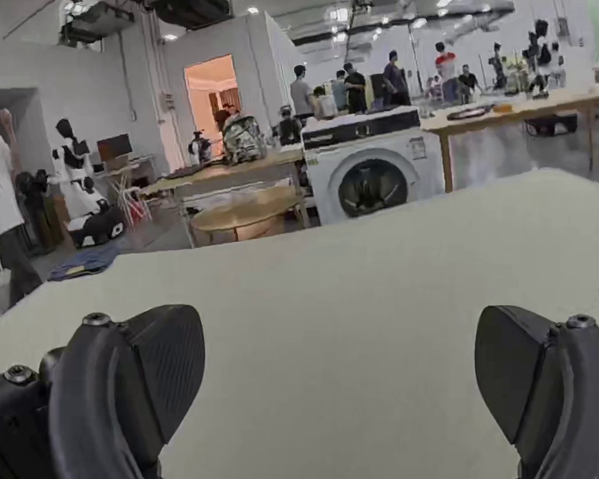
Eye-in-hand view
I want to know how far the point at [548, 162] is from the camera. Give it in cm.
253.5 centimetres
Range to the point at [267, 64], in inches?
225.2 inches
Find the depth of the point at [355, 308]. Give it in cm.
64.7 centimetres
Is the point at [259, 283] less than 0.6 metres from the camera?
No
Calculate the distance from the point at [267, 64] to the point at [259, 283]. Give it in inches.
237.9 inches
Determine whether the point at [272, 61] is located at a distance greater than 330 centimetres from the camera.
Yes
